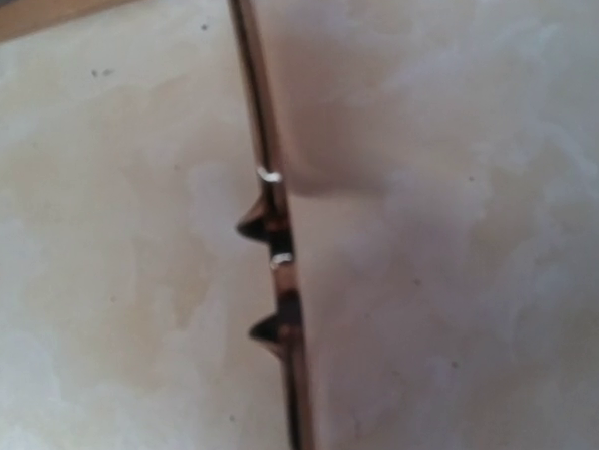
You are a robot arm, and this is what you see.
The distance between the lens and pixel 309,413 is 0.12 m.
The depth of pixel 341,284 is 0.13 m.
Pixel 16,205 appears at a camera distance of 0.13 m.
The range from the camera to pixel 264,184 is 0.13 m.
